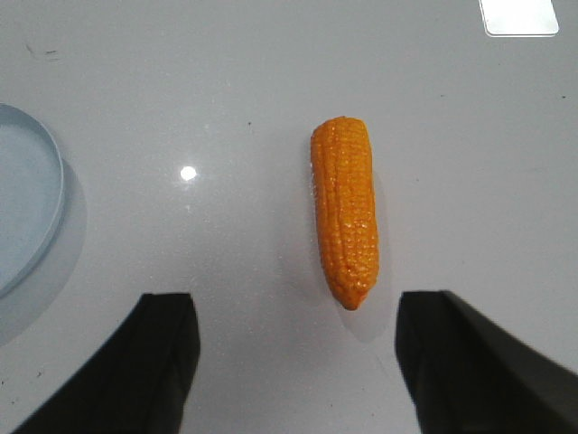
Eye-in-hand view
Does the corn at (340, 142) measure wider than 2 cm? Yes
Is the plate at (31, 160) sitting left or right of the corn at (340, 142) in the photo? Left
